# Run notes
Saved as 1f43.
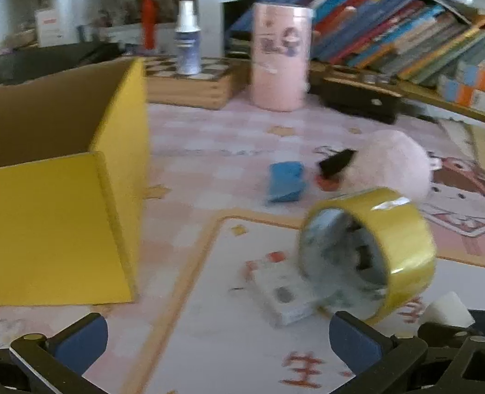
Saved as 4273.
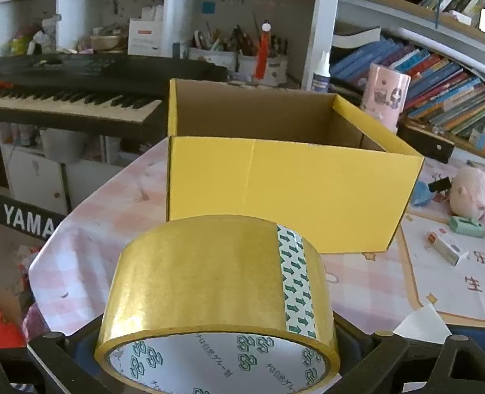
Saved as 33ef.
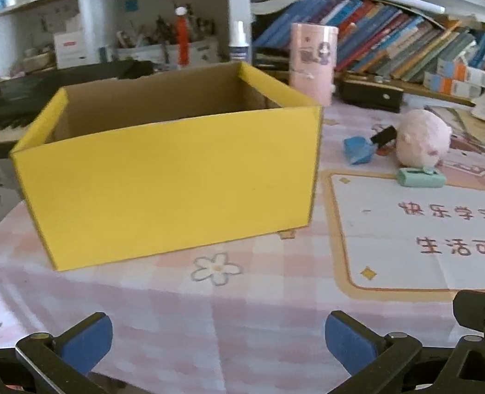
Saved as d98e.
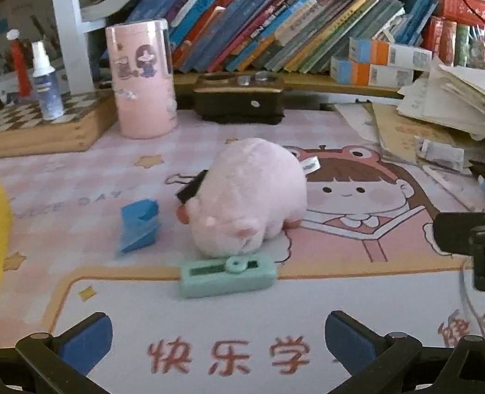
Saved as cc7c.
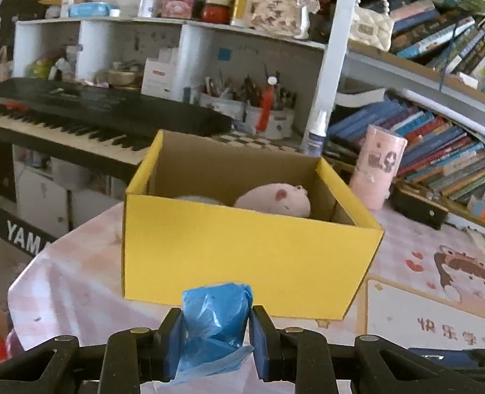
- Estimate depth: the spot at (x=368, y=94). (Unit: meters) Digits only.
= 0.764
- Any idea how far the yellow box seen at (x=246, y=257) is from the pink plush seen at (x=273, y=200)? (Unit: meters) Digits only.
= 0.126
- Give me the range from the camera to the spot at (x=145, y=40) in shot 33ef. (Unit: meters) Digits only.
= 0.871
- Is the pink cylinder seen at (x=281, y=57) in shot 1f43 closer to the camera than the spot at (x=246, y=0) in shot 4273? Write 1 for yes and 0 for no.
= 1
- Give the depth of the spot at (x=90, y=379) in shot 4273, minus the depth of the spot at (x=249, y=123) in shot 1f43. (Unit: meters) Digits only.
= -0.406
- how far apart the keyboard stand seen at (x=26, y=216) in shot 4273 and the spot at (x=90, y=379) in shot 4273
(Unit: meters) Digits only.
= 1.105
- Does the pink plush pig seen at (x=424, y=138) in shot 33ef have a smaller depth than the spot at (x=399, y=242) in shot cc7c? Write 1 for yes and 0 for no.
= 1
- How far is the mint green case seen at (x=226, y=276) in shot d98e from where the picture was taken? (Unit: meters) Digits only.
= 0.232
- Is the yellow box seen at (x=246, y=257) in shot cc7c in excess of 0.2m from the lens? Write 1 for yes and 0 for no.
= 1
